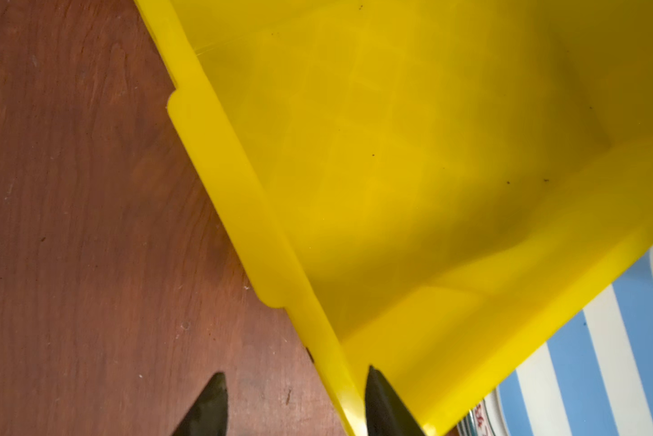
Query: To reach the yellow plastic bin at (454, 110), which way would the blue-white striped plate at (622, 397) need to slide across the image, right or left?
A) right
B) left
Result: B)
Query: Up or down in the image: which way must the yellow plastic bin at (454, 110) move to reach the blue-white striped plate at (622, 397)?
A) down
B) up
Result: A)
